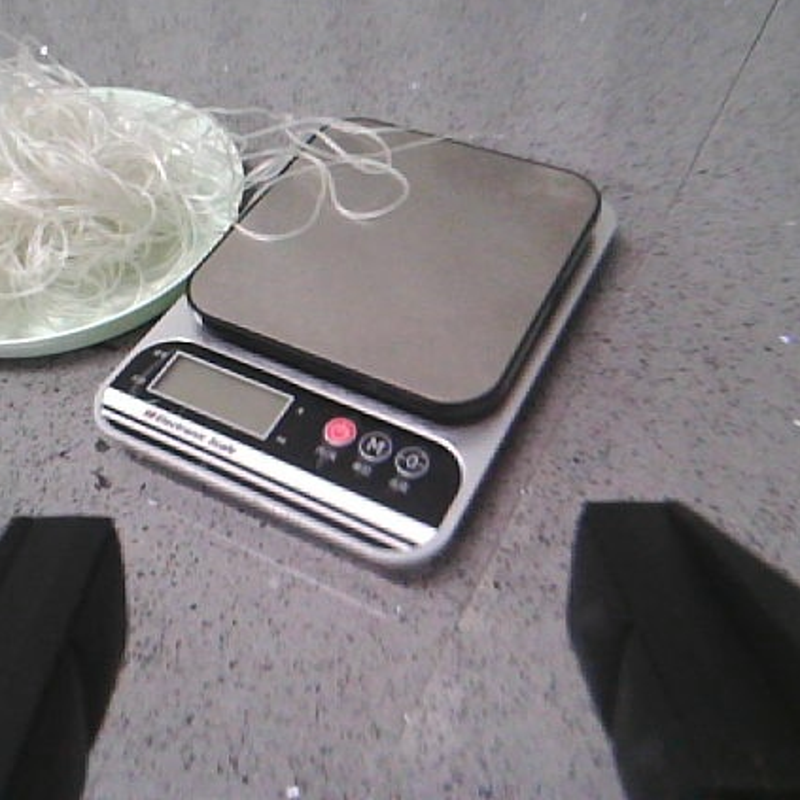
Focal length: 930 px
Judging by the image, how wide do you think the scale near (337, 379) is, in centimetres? 14.1 centimetres wide.
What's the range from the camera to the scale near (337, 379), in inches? It's roughly 13.9 inches from the lens.
